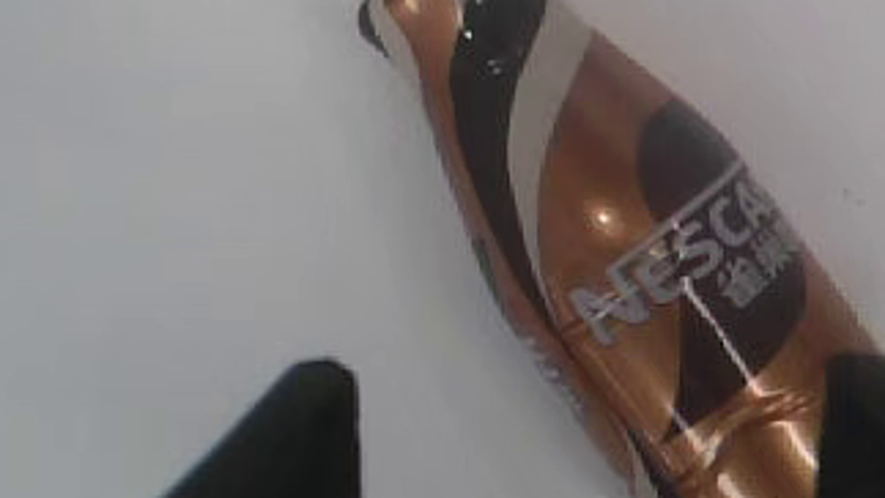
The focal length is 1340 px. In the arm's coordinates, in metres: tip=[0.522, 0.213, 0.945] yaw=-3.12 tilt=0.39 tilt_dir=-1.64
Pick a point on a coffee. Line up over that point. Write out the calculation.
Coffee: pixel (601, 296)
Where the gripper would land: (552, 282)
Error right in the image ≈ 0.009 m
Error up in the image ≈ -0.002 m
Image right, in the arm's axes = (cos(yaw), sin(yaw)) = (cos(-3.12), sin(-3.12)) = (-1.000, -0.022)
Image up, in the arm's axes = (-sin(yaw), cos(yaw)) = (0.022, -1.000)
Move = error right × image right + error up × image up = 0.009 × (-1.000, -0.022) + (-0.002) × (0.022, -1.000) = (-0.009, 0.002) m
New position = tip + move = (0.522, 0.213) + (-0.009, 0.002) = (0.513, 0.215) m
Distance to move = √((-0.009)² + 0.002²) = 0.009 m
Already lined up (within 0.02 m)? 0.009 < 0.02, so yes
